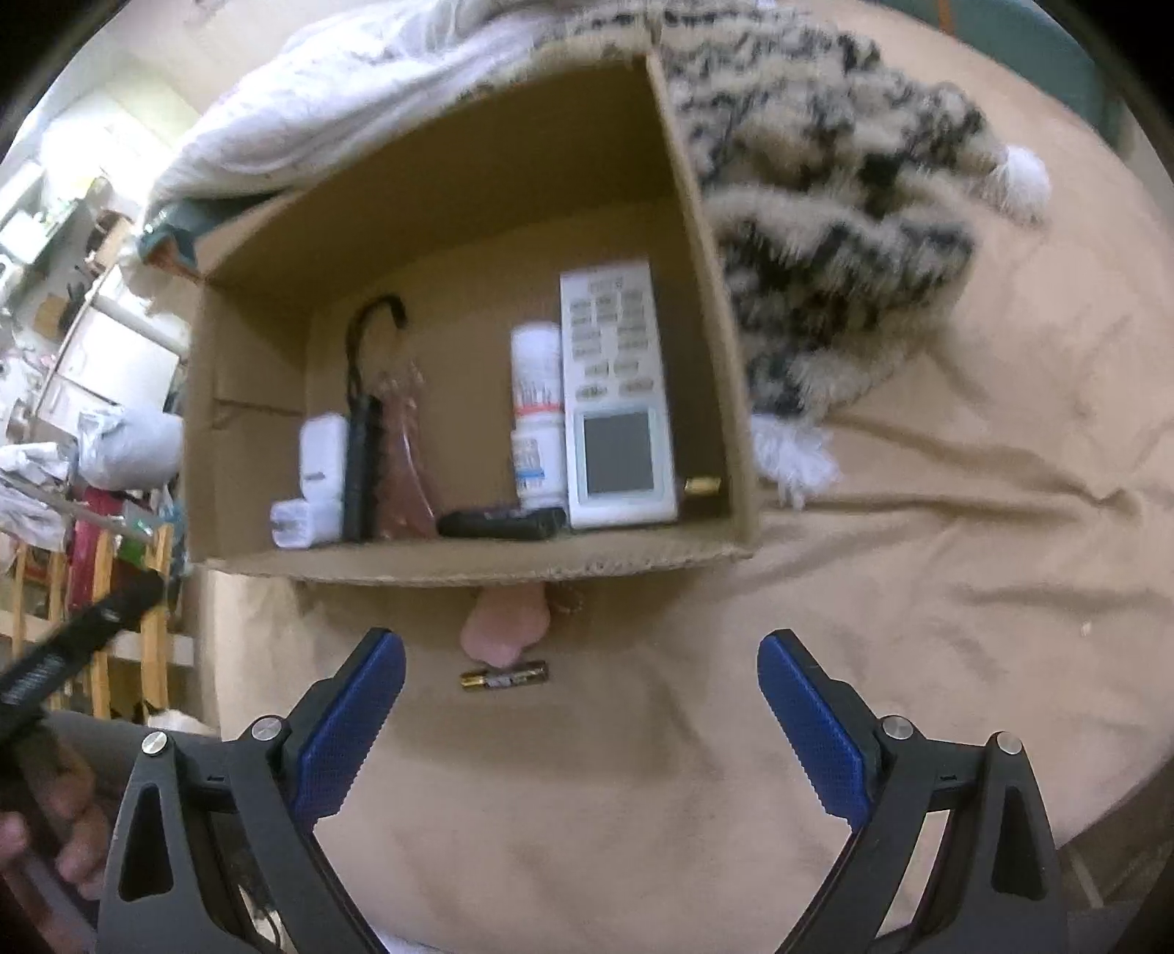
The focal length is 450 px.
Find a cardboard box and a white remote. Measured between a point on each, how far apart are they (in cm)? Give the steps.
Cardboard box: at (527, 183), depth: about 18.3 cm
White remote: at (621, 478), depth: about 18.0 cm
Difference in the image plane: about 15.8 cm
Depth difference = 18.3 - 18.0 = 0.3 cm
Total distance = sqrt(difference in the image plane^2 + depth difference^2) = sqrt(15.8^2 + 0.3^2) = 15.8 cm
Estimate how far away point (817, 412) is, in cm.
17.7
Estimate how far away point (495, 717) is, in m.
0.198
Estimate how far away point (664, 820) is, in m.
0.160
